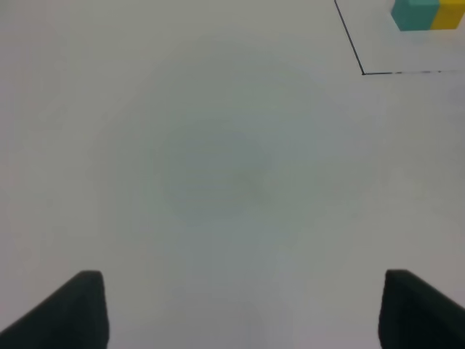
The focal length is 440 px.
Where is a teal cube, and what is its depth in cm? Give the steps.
Position in the image: (412, 14)
Edge pixels: (391, 15), (435, 15)
Size in the image = 435 - 391 = 44 px
Physical size ≈ 5.5 cm
Depth = focal length * physical size / size in the image = 440 * 5.5 / 44 = 55.0 cm
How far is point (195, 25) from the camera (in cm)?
57.2
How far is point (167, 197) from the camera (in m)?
0.413
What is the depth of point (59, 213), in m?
0.398
